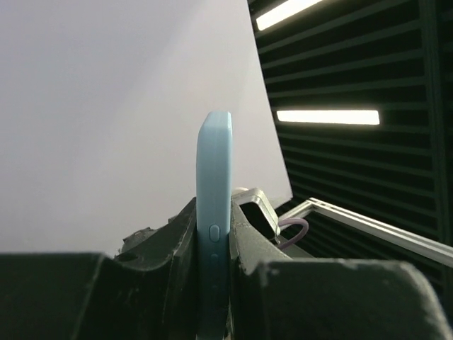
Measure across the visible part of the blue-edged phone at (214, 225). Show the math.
Actual size ~ 1.2 cm
Edges: (197, 225), (229, 225)
Apparent size = 229 - 197 = 32 px
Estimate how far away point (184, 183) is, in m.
0.86
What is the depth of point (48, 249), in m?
0.71
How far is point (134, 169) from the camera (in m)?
0.78
